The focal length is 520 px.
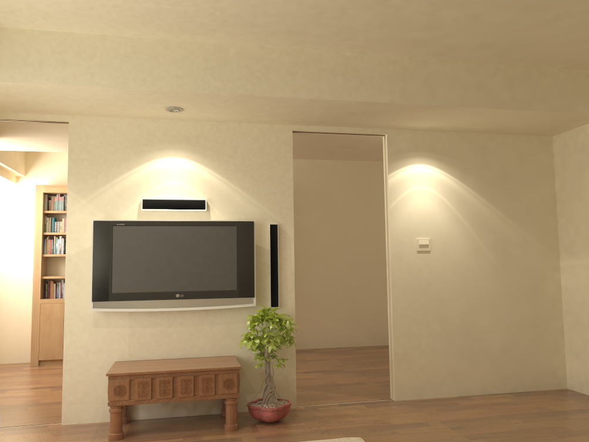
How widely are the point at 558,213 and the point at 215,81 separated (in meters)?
3.76

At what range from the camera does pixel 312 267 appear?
8.16 meters

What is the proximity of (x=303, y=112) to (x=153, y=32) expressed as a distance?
1.39m

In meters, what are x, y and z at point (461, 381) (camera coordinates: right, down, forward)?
(1.62, 1.55, 5.04)

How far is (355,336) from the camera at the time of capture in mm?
8200

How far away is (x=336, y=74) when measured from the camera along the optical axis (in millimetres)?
4207

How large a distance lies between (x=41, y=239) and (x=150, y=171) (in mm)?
3385

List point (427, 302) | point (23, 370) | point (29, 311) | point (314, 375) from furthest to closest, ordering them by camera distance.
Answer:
point (29, 311) → point (23, 370) → point (314, 375) → point (427, 302)

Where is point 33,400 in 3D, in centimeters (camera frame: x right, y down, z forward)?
(-255, 176, 511)

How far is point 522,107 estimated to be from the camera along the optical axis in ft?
14.9

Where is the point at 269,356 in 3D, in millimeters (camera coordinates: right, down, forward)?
(-224, 1199, 4627)

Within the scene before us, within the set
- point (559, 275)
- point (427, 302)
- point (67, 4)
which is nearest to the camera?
point (67, 4)

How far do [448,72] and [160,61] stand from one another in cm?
238

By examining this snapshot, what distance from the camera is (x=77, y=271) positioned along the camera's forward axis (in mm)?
4410

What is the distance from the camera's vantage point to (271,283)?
15.4 ft

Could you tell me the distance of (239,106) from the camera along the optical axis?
4.32m

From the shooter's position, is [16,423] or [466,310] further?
[466,310]

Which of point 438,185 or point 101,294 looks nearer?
point 101,294

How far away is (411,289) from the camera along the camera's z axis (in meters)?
5.01

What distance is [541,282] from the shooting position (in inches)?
209

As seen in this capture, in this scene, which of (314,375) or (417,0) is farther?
(314,375)

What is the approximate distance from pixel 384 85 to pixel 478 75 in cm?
87

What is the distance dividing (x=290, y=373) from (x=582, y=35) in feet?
12.0
